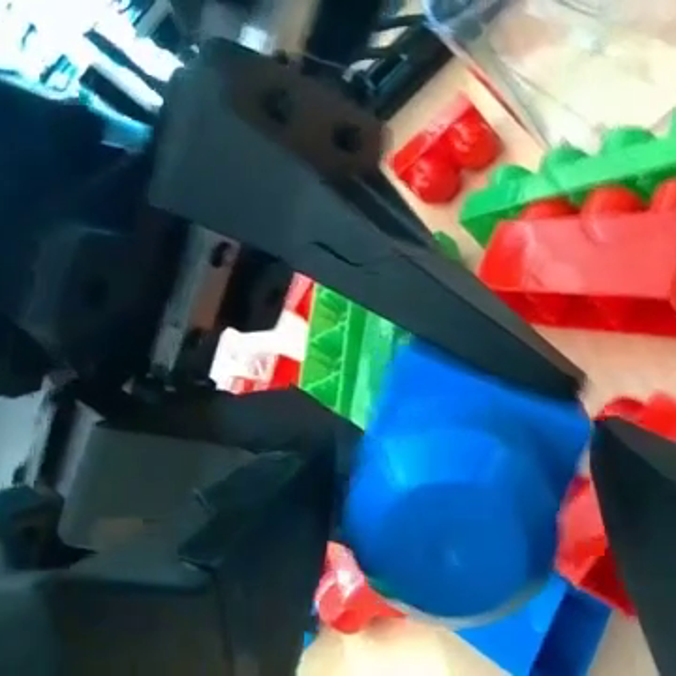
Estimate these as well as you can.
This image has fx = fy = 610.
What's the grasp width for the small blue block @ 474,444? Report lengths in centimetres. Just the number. 2.8
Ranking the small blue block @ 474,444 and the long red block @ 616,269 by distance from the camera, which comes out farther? long red block
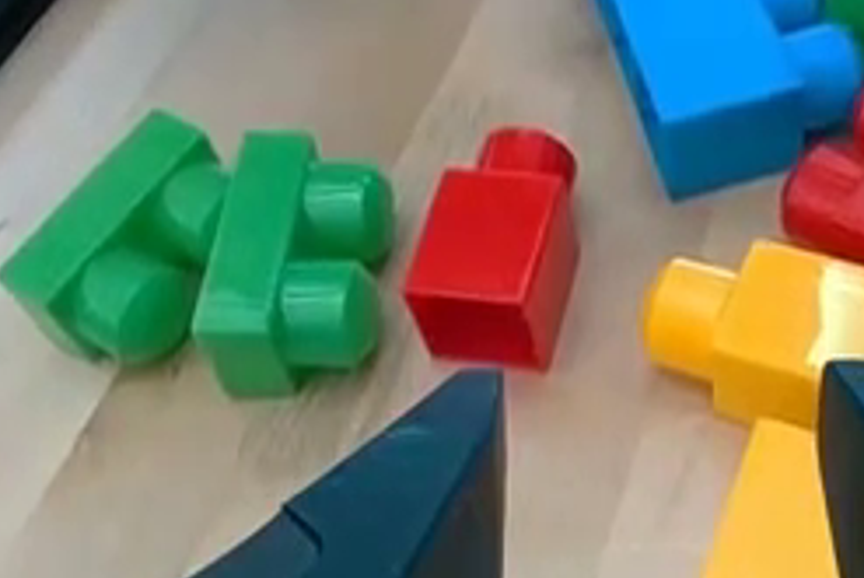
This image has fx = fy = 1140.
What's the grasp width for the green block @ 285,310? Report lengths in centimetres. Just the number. 4.0
